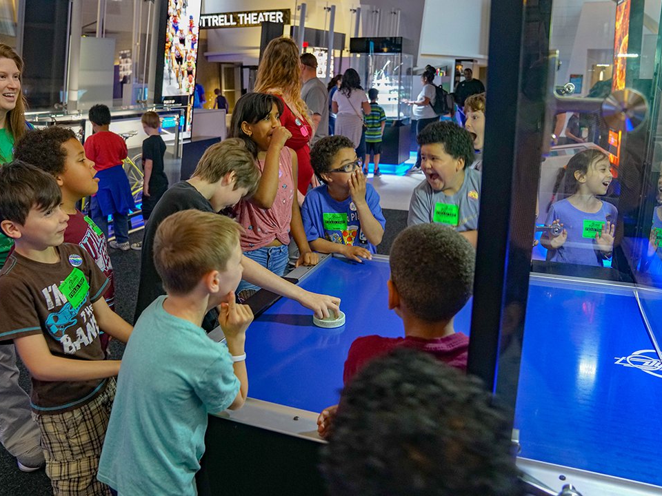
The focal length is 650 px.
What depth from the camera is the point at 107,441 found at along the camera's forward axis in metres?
1.31

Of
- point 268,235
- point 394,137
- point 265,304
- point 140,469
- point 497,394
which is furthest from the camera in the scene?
point 394,137

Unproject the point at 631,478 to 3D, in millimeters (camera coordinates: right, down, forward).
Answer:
(458, 352, 987)

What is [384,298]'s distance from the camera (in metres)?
1.93

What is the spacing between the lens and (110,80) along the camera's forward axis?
590 centimetres

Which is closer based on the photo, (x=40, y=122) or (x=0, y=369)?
(x=0, y=369)

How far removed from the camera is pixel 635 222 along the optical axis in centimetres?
149

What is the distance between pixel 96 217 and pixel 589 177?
4236mm

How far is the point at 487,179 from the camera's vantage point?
747 mm

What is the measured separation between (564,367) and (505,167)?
0.62 meters

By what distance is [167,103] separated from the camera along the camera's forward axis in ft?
22.1

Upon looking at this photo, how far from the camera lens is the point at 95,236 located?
1.91 m

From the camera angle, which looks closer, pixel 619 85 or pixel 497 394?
pixel 497 394

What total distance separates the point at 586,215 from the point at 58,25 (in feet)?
17.0

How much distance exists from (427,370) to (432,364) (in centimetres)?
2

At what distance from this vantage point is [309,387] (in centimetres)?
136

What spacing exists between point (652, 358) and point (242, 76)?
1235 cm

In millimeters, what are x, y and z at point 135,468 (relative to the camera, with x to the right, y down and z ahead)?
(-373, 421, 1229)

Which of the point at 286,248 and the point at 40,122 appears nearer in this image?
the point at 286,248

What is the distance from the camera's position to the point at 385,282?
2.11m

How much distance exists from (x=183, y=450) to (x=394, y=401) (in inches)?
28.6

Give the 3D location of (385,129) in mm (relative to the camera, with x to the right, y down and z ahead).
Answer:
(824, -1790, 9717)

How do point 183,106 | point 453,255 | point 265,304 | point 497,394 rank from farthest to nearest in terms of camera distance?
1. point 183,106
2. point 265,304
3. point 453,255
4. point 497,394
